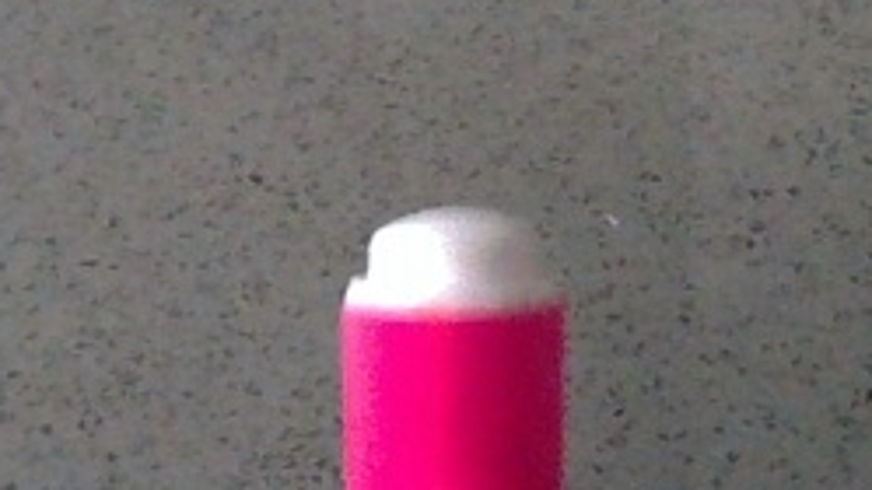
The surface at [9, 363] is 0.0 cm above the work surface.
